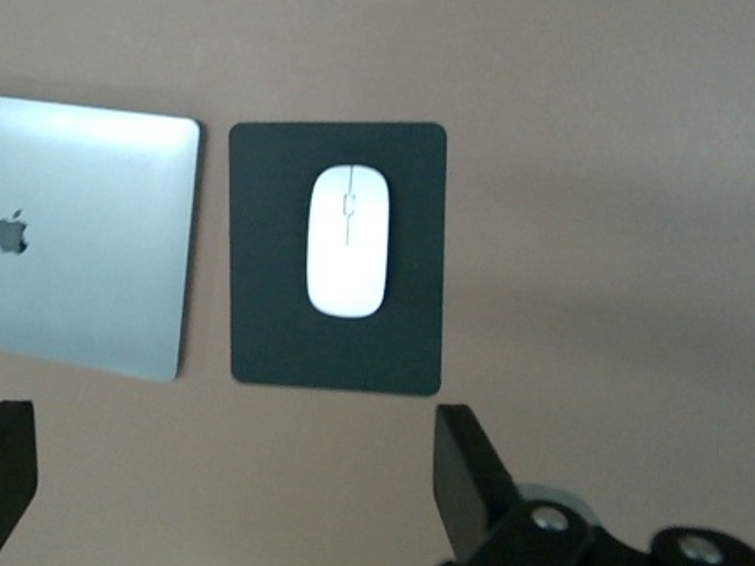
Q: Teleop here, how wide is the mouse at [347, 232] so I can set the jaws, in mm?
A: 59
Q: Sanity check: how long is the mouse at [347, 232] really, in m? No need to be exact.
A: 0.11
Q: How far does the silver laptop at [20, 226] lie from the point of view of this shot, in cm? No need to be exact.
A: 56
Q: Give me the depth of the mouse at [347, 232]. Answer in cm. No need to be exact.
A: 50
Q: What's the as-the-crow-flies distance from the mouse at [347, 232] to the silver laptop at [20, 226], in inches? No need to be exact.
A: 11
